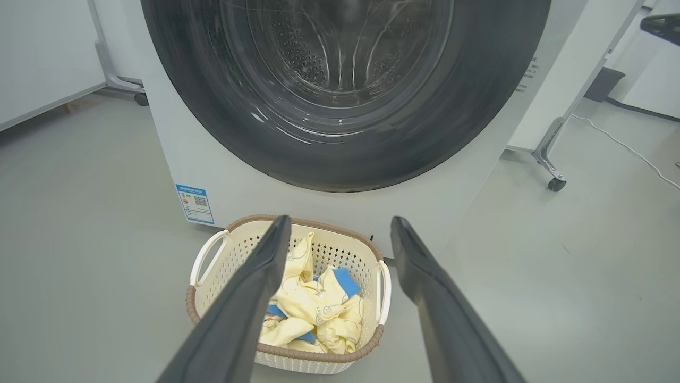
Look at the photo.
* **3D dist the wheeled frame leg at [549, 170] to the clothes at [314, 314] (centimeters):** 110
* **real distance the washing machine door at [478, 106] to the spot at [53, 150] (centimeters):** 120
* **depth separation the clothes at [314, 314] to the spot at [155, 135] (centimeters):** 52
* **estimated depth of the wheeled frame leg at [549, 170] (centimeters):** 102
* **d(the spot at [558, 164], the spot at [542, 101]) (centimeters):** 39
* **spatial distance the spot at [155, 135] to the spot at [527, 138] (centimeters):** 147
